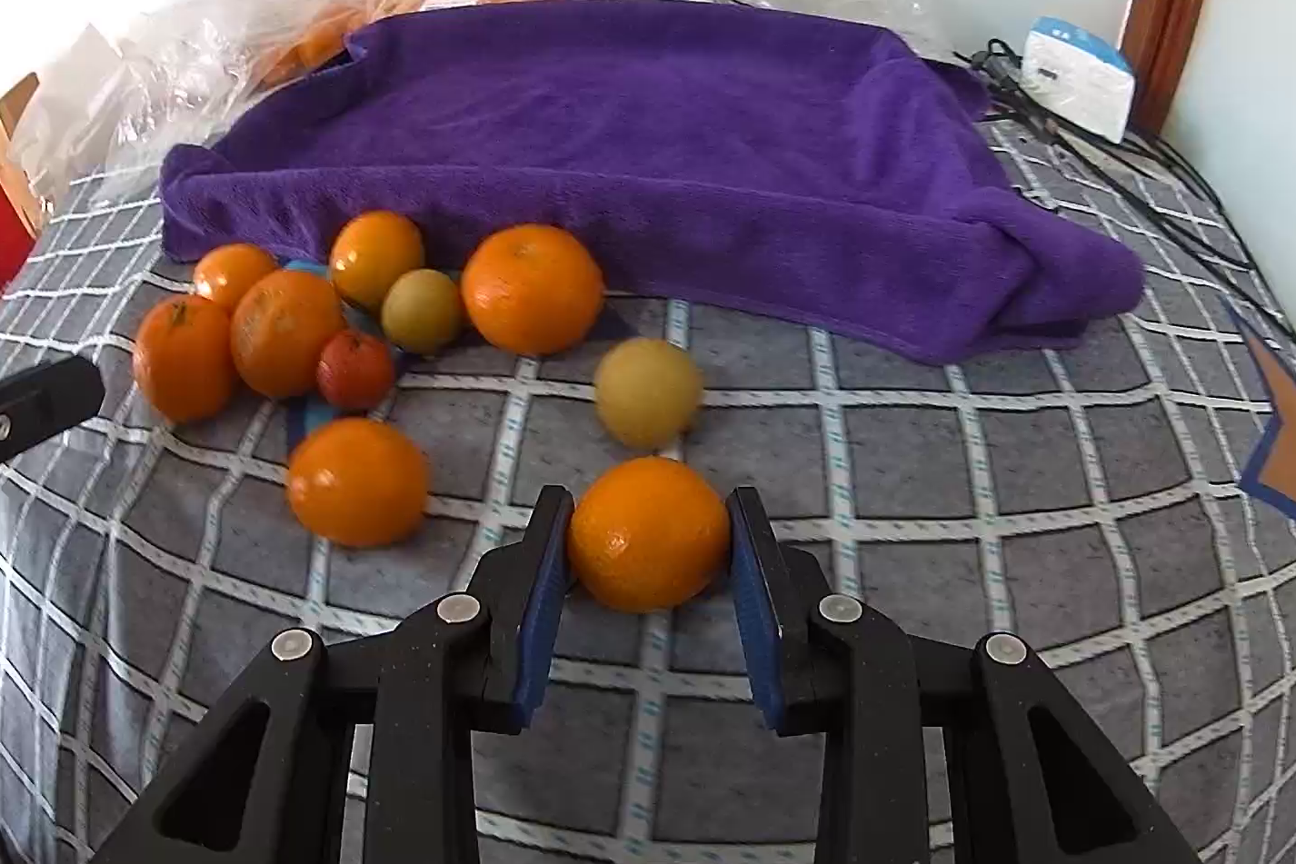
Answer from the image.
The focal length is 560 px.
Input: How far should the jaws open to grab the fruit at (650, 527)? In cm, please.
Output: Around 3.1 centimeters, I'd say.
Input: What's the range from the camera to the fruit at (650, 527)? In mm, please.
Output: The depth is 99 millimeters.
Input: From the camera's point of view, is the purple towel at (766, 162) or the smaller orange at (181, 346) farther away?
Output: The purple towel is farther.
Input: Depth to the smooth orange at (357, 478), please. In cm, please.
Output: Depth: 11.0 centimeters.
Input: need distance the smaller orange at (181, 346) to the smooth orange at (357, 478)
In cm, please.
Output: I'd say 8.6 centimeters.
